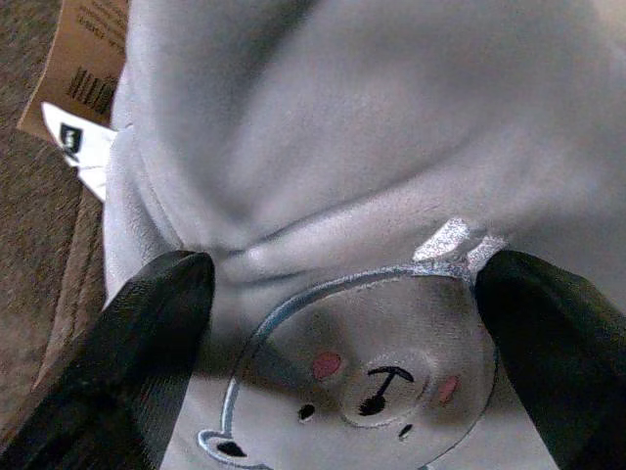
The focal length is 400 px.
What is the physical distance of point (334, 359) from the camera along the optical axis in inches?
3.72

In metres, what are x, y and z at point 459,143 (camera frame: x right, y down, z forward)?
(0.031, -0.018, 0.081)

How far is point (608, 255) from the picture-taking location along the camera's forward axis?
0.104m

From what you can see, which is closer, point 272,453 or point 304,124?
point 304,124

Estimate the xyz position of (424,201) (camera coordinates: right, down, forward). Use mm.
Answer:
(25, -6, 87)

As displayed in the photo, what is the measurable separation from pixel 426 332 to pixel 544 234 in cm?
3.9

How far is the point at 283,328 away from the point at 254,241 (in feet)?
0.070

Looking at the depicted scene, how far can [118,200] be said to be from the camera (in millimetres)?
98

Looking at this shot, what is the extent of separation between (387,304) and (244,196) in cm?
4.1

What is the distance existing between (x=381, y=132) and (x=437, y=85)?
1.3cm

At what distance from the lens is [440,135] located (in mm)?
79

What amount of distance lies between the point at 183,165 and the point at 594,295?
8.3cm

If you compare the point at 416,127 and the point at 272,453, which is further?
the point at 272,453

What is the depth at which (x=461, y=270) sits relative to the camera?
95 millimetres

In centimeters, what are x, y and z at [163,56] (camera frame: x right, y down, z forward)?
(-2.5, -3.0, 6.8)

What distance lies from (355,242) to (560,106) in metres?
0.052

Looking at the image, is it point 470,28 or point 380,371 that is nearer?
point 470,28

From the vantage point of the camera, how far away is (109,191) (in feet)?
0.325

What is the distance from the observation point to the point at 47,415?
0.053m

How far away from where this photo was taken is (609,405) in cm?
6.0

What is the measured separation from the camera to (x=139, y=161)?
0.294ft
